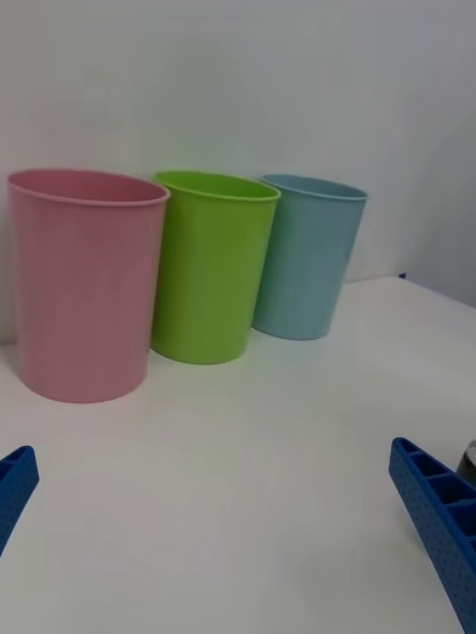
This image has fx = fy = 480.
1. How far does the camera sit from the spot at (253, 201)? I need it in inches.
20.8in from the camera.
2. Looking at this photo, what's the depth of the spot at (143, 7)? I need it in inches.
Approximately 20.1in.
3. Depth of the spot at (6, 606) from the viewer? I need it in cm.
Around 29.5cm.
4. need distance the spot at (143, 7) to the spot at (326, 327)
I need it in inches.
Looks like 18.7in.
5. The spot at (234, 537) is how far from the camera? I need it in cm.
Approximately 37.4cm.
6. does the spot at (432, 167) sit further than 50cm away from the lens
yes
